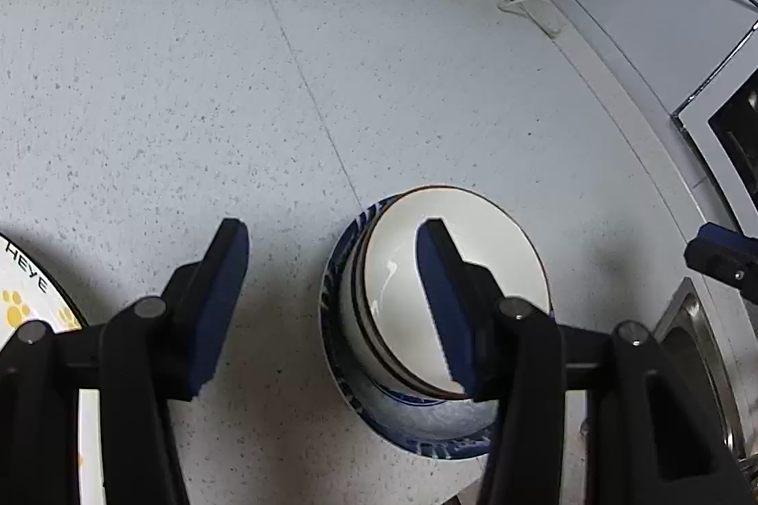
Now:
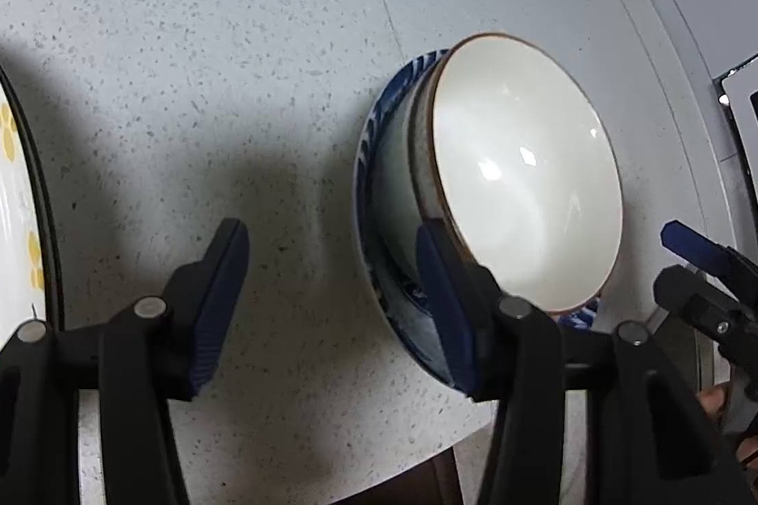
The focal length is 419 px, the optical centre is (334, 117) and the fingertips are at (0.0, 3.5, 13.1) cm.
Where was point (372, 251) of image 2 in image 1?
[346, 367]
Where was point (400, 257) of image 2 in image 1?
[367, 370]
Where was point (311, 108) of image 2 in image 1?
[286, 259]
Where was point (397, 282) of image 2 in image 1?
[372, 383]
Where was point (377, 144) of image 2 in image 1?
[336, 289]
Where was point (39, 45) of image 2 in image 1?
[63, 236]
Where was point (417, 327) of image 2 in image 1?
[395, 414]
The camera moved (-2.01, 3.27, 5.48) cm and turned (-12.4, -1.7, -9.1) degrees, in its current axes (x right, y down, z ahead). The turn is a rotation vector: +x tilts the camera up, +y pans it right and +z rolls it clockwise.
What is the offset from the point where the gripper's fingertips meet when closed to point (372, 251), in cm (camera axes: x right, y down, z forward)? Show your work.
In image 1: (346, 367)
Lens distortion: too large to triangulate
Depth ≈ 13.7 cm
Right of the camera ≈ 1.3 cm
Down from the camera ≈ 4.6 cm
From the fingertips = (right, down, depth) - fingertips = (1.3, 4.6, 13.7) - (0.0, 3.5, 13.1) = (1.3, 1.1, 0.6) cm
Is that point where the fingertips would close? maybe
